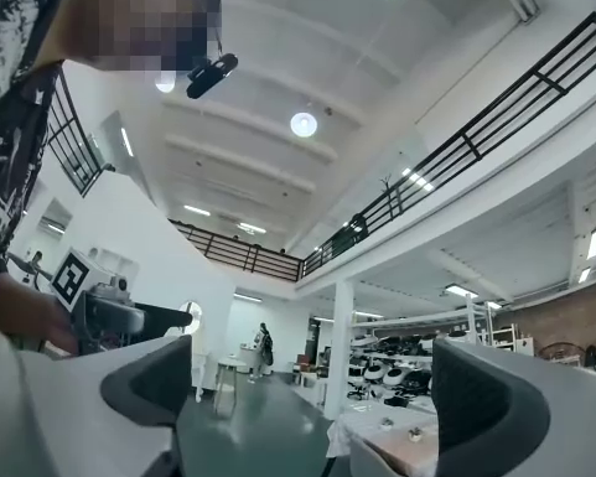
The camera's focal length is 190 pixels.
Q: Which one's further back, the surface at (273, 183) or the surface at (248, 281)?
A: surface at (273, 183)
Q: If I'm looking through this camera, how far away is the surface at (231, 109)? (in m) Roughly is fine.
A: 4.8
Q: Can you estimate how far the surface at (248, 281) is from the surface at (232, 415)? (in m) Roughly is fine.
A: 3.6
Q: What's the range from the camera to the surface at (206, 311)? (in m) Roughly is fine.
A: 3.2
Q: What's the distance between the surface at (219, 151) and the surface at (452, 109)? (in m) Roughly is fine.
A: 6.5
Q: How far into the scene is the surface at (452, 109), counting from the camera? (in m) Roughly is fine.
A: 2.2
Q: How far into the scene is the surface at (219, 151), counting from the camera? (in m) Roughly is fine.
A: 6.0
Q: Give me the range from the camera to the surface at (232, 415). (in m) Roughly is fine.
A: 2.0
